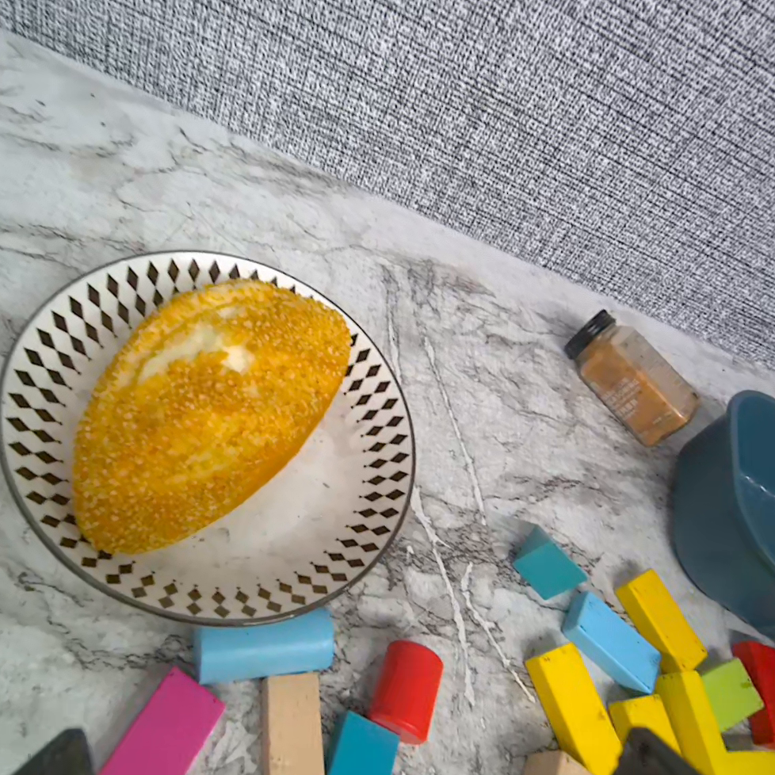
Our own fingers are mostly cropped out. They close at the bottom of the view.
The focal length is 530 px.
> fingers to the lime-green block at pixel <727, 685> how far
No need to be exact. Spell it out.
Thirty-four centimetres.
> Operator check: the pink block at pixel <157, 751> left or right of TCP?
Left.
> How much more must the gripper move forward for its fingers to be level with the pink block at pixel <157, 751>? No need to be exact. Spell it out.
Eight centimetres.
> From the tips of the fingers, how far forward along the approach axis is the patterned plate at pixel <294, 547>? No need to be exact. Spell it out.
Sixteen centimetres.
